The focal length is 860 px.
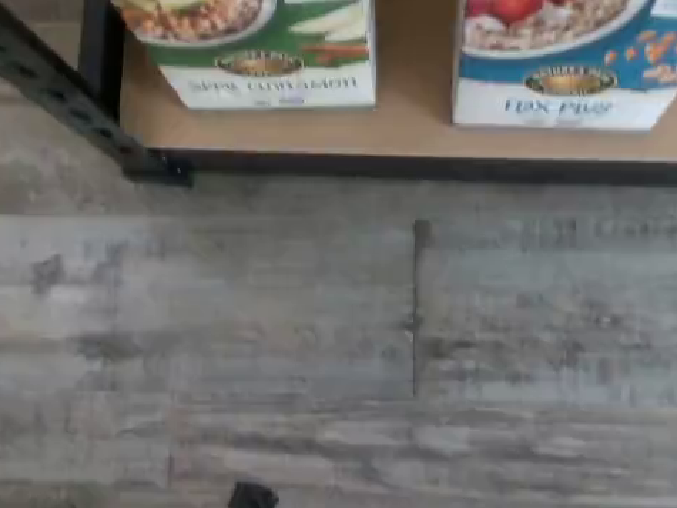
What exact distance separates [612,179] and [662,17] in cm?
21.0

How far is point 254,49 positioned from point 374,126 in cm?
12.1

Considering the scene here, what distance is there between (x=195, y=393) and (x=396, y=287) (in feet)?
0.55

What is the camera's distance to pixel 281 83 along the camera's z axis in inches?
20.53

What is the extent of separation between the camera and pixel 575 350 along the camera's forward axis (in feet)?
2.00

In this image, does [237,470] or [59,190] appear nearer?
[237,470]

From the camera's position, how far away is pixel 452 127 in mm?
565

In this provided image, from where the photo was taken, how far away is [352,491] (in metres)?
0.61

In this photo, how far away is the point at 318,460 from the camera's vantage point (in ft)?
2.03

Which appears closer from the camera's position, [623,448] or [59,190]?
[623,448]

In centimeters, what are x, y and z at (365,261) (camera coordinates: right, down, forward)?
(2.0, 0.6, 63.6)

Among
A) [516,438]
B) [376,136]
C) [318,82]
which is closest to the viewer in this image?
[318,82]

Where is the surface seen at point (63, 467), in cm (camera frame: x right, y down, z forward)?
(-20.3, 15.8, 63.8)

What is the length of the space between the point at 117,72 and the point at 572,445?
402 mm

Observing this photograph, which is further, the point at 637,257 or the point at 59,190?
the point at 59,190

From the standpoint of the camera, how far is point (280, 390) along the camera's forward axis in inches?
24.73

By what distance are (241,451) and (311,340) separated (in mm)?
96

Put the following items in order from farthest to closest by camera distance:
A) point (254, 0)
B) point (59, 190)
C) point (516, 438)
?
1. point (59, 190)
2. point (516, 438)
3. point (254, 0)

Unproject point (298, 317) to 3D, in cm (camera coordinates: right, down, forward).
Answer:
(-3.0, 4.7, 63.5)

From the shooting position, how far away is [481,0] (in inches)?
15.91

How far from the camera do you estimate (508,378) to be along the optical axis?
612 millimetres

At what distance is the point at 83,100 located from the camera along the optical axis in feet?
1.57

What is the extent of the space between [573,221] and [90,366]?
37.3 centimetres
